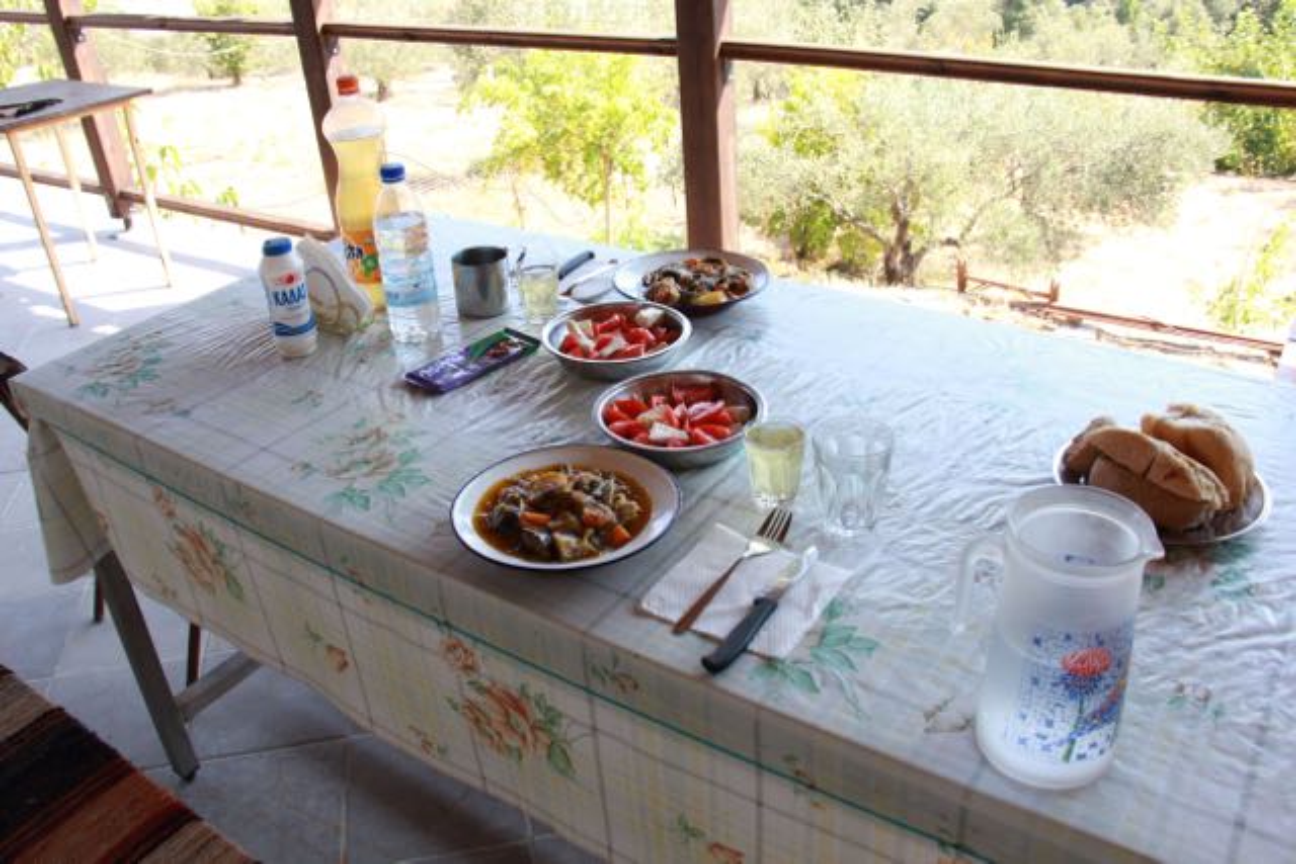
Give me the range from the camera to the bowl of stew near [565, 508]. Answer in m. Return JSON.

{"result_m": 1.42}

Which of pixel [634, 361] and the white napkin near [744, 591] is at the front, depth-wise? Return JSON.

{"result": "white napkin near [744, 591]"}

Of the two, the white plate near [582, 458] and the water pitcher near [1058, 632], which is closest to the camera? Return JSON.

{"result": "water pitcher"}

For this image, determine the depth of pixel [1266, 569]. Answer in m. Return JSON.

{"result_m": 1.33}

